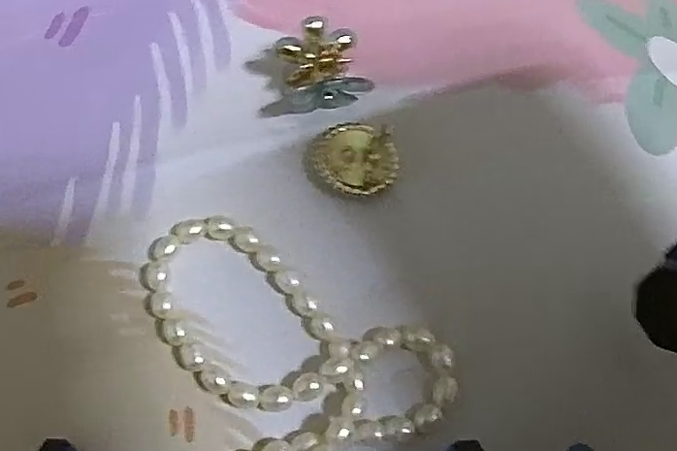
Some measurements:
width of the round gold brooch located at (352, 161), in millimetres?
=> 23 mm
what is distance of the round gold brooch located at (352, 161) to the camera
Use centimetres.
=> 13.6 cm
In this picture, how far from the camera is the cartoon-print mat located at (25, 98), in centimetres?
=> 14.5 cm
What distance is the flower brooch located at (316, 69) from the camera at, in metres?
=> 0.135 m
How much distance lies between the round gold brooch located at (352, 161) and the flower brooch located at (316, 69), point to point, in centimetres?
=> 2.4 cm
